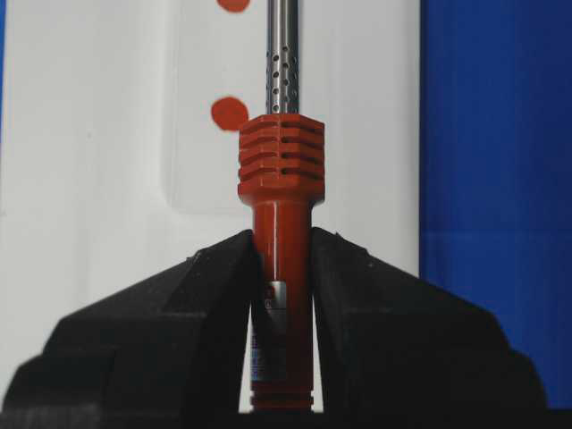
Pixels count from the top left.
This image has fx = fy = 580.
Is the separation between the spot at pixel <460, 195> and the camera under 20 centimetres? Answer: No.
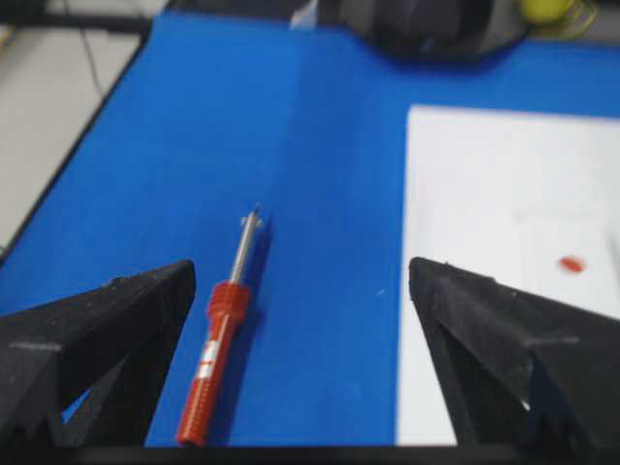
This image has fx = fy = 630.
Is the separation between the spot at pixel <313, 225> and the camera under 23 centimetres? Answer: No.
